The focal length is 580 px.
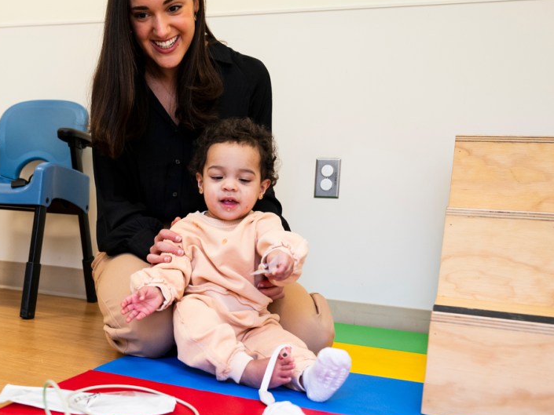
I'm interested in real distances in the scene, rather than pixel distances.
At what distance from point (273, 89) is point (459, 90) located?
1.89 ft

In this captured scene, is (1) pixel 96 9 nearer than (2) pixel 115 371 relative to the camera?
No

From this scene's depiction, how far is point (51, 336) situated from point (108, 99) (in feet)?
2.14

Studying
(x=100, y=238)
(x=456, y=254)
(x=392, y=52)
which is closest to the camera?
(x=456, y=254)

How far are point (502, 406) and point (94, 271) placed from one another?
1.02 metres

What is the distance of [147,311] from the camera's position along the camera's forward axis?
3.80ft

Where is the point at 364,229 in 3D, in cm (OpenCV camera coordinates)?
(27, 7, 185)

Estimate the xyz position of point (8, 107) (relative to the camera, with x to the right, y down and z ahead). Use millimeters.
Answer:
(-1039, -387, 2171)

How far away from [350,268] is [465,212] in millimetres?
677

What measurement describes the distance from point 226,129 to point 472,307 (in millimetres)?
648

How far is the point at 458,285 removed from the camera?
1222 mm

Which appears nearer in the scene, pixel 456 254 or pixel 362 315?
pixel 456 254

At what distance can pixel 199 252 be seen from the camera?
1.31m

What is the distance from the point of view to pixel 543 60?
5.57ft

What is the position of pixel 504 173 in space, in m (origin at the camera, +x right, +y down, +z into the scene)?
(0.52, -0.08, 1.36)

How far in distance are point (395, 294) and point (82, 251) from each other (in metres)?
1.08

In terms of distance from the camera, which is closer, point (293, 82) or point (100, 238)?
point (100, 238)

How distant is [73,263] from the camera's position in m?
2.13

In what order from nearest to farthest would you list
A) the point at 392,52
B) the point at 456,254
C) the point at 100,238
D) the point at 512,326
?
the point at 512,326
the point at 456,254
the point at 100,238
the point at 392,52

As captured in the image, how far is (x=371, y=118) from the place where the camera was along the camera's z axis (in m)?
1.83

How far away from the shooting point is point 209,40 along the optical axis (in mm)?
1560

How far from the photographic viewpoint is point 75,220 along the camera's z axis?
2132 mm

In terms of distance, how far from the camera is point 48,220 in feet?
7.09
